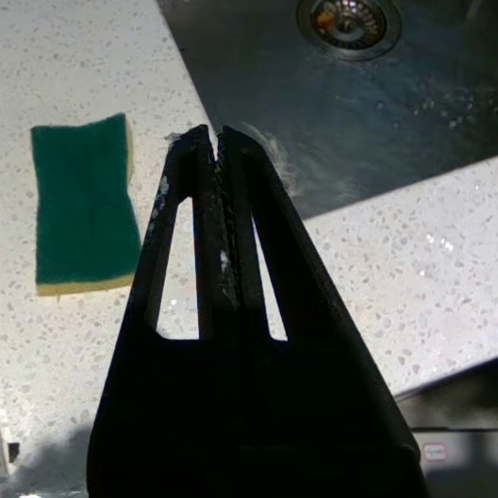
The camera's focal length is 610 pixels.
The green-and-yellow sponge at pixel (83, 202) sits 338mm from the camera.
Side to side, the width of the green-and-yellow sponge at pixel (83, 202) is about 53mm.
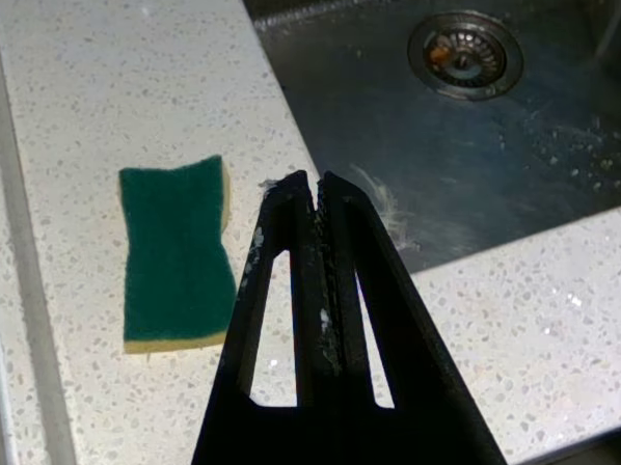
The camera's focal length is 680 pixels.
The sponge at pixel (176, 250) sits 340mm from the camera.
Side to side, the width of the sponge at pixel (176, 250) is about 51mm.
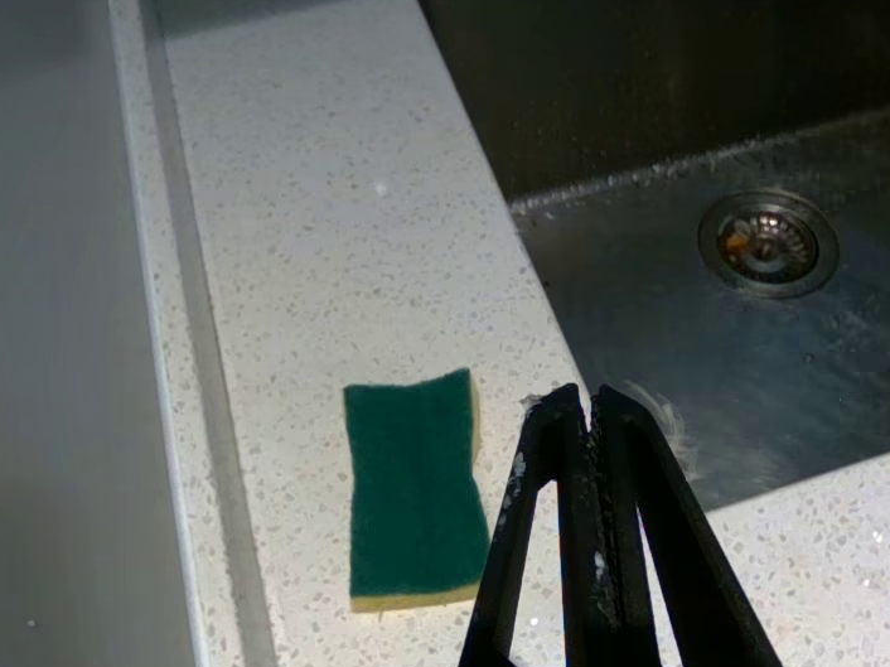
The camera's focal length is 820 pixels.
The sponge at pixel (414, 491) sits 338mm from the camera.
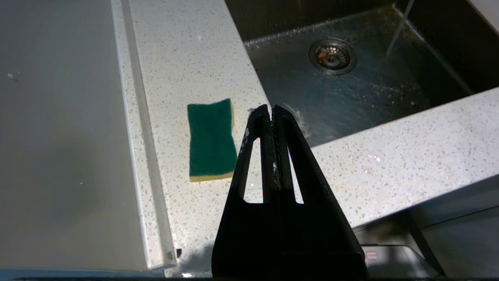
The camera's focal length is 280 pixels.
The green-and-yellow sponge at pixel (211, 140) sits 340mm from the camera.
